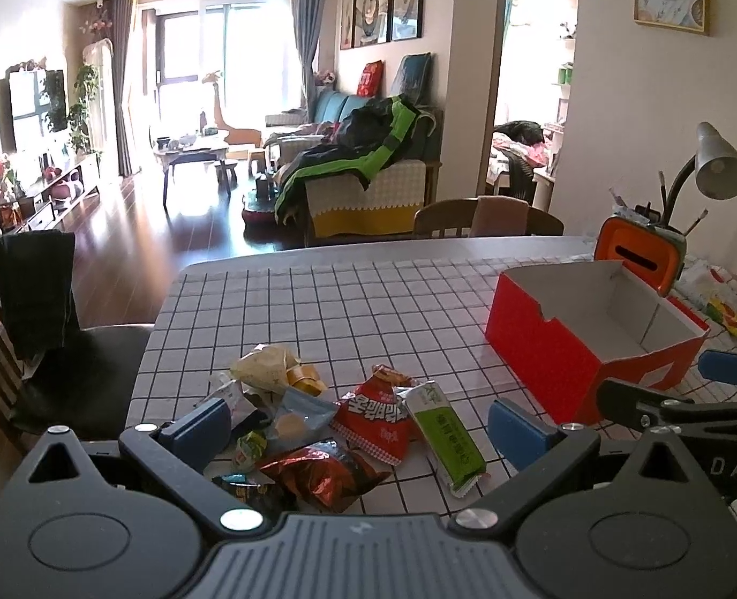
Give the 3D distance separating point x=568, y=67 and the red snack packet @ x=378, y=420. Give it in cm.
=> 343.1 centimetres
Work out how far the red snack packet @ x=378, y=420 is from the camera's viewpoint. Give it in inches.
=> Approximately 16.0 inches.
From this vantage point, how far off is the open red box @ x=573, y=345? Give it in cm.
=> Approximately 40.1 centimetres.
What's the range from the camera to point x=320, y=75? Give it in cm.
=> Maybe 428.4 centimetres.
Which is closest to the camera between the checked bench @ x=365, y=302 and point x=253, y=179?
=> Looks like the checked bench @ x=365, y=302.
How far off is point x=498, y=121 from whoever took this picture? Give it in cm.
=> It's about 388.6 centimetres away.
